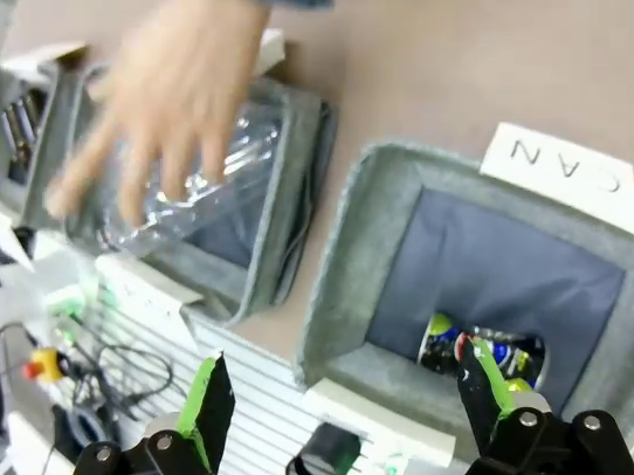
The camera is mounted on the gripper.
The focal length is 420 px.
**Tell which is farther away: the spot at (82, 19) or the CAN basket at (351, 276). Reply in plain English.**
Of the two, the spot at (82, 19) and the CAN basket at (351, 276), the farther is the spot at (82, 19).

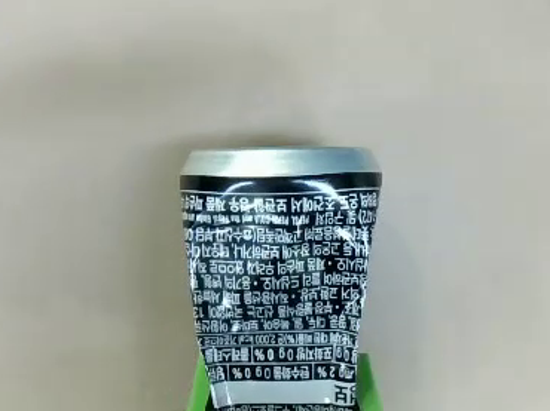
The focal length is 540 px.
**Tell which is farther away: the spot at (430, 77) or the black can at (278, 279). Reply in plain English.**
Of the two, the spot at (430, 77) and the black can at (278, 279), the farther is the spot at (430, 77).

